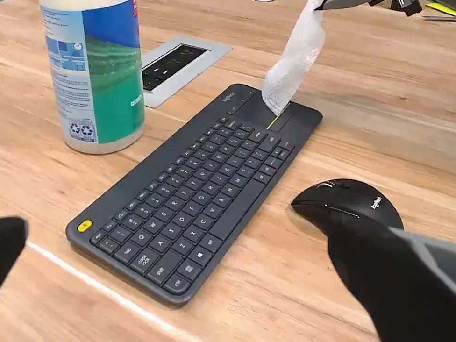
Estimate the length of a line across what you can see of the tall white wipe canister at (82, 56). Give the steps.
Actual span: about 10.1 cm
Edge pixels: (50, 62), (140, 48)
Span in the image = sqrt((140 - 50)^2 + (62 - 48)^2) = 91 px
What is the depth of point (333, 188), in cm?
44.3
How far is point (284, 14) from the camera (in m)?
0.98
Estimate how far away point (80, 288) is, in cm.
38.5
